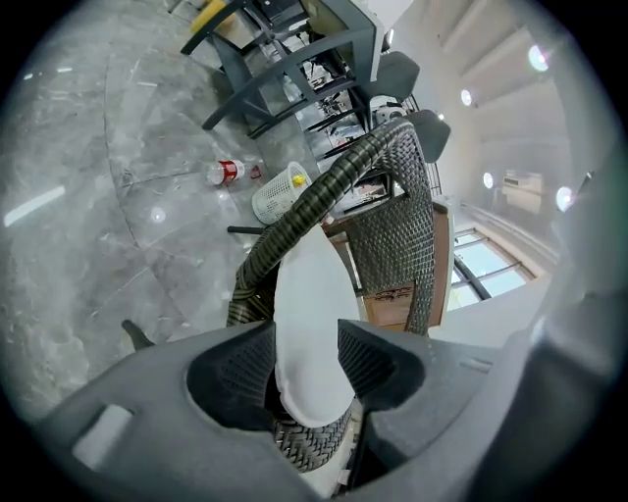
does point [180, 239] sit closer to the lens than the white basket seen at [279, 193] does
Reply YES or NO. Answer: YES
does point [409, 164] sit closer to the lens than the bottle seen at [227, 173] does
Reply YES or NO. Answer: YES
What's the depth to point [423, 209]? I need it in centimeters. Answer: 33.3 cm
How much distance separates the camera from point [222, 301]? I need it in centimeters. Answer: 44.6 cm
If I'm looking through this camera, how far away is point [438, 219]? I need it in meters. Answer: 0.391 m
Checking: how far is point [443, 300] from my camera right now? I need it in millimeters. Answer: 498 mm
